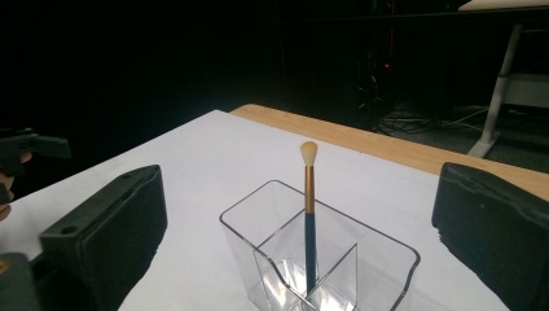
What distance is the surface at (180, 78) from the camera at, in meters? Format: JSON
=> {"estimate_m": 1.143}
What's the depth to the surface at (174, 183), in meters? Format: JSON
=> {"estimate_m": 0.450}
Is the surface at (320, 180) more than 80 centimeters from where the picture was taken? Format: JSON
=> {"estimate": false}
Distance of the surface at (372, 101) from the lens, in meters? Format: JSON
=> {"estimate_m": 1.835}
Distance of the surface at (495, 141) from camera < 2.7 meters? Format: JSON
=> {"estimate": true}
